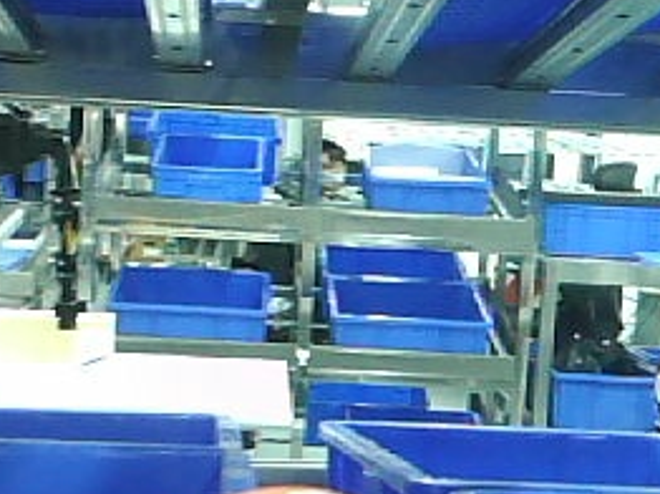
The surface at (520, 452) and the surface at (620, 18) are 42.9 cm apart.
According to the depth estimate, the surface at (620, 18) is 87.8 cm from the camera.
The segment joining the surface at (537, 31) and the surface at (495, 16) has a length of 4.5 cm.
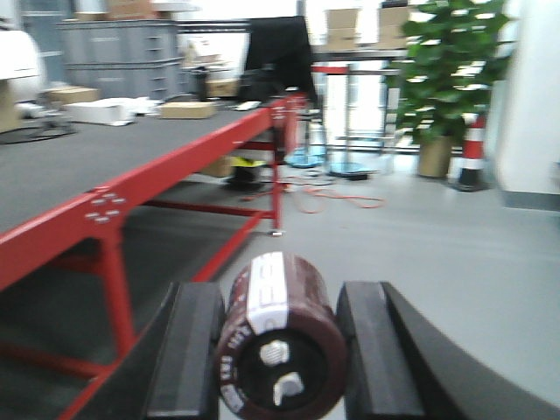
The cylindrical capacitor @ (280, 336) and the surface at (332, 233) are 252.6 cm apart.
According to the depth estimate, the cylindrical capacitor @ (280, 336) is 9.5 cm from the camera.
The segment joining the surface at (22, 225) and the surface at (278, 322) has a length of 93.0 cm.
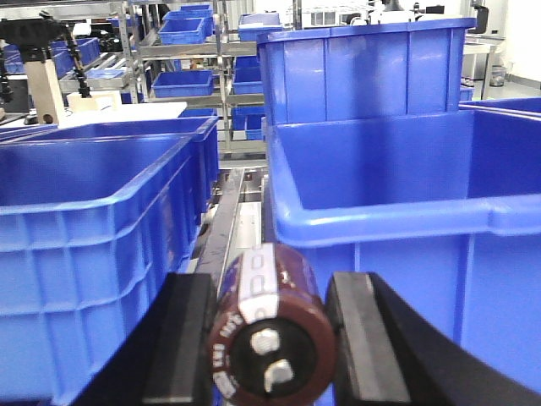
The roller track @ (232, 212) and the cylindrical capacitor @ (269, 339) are 69.5 cm apart.
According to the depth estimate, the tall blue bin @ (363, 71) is 67.3 cm from the camera.
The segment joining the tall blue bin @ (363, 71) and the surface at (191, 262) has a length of 40.3 cm.
